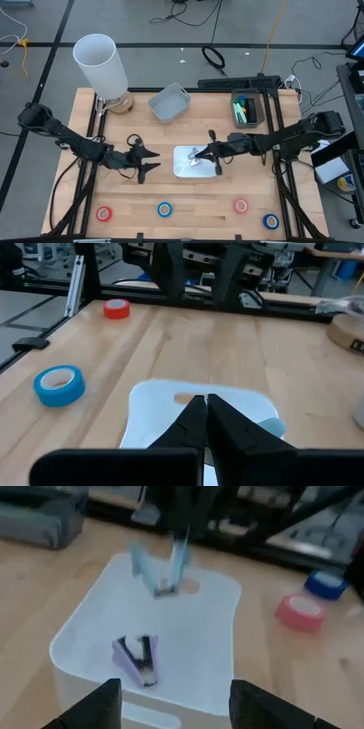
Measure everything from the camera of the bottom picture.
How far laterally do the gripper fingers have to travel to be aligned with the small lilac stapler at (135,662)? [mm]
20 to the left
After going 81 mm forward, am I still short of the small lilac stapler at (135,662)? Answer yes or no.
yes
